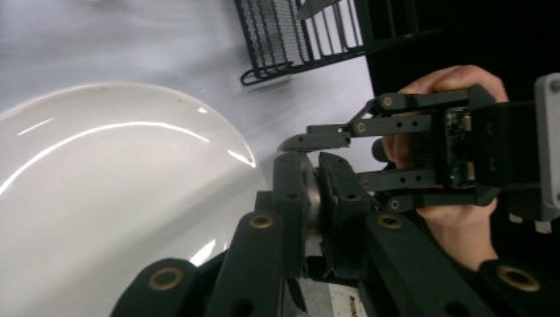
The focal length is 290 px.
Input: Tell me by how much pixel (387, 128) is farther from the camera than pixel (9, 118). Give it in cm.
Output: 4.6 cm
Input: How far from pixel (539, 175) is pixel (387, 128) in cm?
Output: 7.6 cm
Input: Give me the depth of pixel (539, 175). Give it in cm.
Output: 13.2 cm
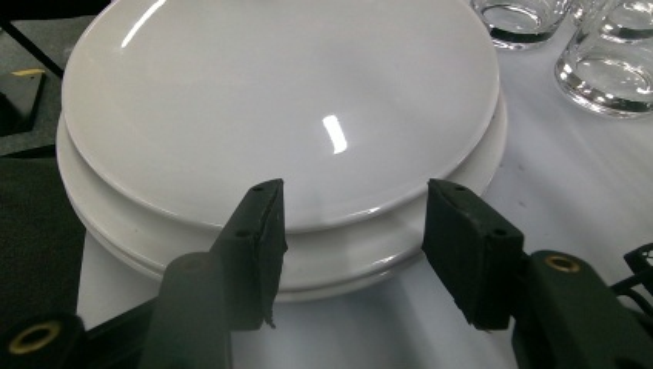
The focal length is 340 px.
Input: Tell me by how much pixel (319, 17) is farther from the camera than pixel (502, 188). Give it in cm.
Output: 4.3 cm
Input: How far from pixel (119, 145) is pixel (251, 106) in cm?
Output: 6.0 cm
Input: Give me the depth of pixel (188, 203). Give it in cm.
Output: 10.4 cm
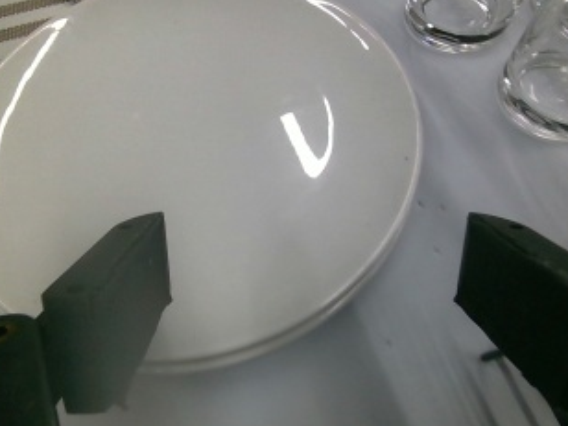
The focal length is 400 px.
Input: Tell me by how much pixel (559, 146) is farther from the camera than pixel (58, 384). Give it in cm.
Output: 13.2 cm
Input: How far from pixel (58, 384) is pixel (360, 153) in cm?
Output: 14.0 cm
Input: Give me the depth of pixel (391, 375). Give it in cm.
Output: 14.9 cm
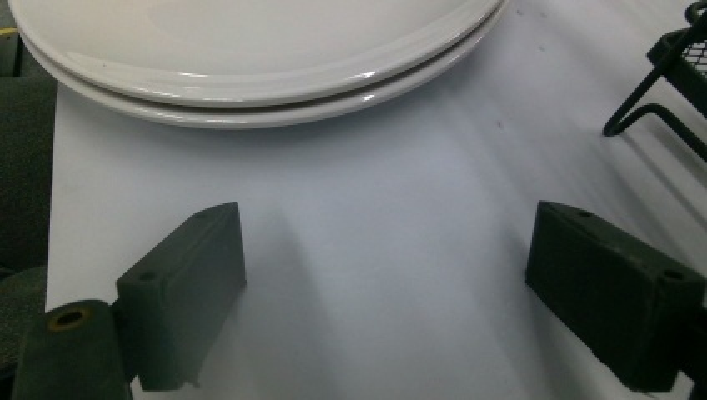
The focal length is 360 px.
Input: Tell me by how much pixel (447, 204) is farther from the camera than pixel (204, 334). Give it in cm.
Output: 4.3 cm
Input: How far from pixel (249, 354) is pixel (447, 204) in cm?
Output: 7.1 cm
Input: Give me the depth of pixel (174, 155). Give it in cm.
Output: 12.5 cm
